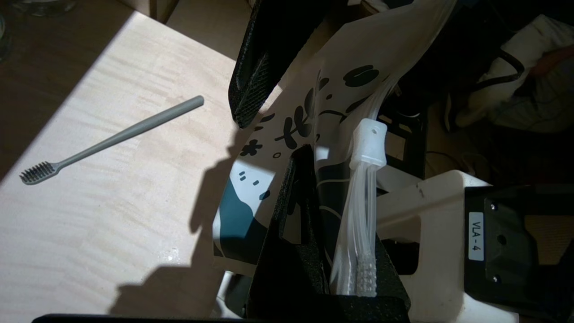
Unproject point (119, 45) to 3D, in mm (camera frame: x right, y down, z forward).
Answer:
(-186, -135, 321)

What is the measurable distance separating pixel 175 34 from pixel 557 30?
1.442 meters

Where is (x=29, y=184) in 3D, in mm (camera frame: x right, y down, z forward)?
(-223, 15, 251)

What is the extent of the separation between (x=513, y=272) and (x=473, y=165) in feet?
5.428

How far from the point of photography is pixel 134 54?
1.064 ft

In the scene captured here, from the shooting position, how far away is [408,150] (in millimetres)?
568

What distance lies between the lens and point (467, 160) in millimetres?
1612

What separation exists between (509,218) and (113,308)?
34.1 cm

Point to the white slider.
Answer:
[371,143]

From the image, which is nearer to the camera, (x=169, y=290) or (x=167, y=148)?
(x=169, y=290)

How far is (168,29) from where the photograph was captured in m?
0.350

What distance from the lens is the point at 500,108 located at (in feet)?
4.687

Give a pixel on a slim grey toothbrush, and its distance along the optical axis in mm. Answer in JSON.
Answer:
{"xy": [141, 127], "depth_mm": 298}

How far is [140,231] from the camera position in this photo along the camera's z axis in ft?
0.892

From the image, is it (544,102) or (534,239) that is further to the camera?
(544,102)

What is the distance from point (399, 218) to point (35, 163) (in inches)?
14.43

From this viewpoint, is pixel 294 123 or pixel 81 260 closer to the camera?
pixel 294 123

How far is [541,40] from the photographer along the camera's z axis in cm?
114.8

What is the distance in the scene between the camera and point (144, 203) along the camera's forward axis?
0.919ft

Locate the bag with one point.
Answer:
(313, 112)
